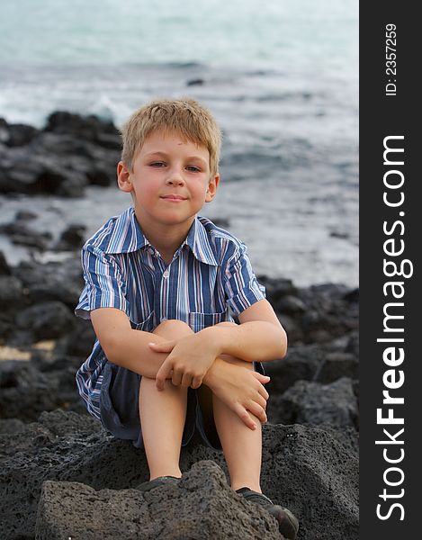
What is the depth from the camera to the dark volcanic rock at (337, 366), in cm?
691.4
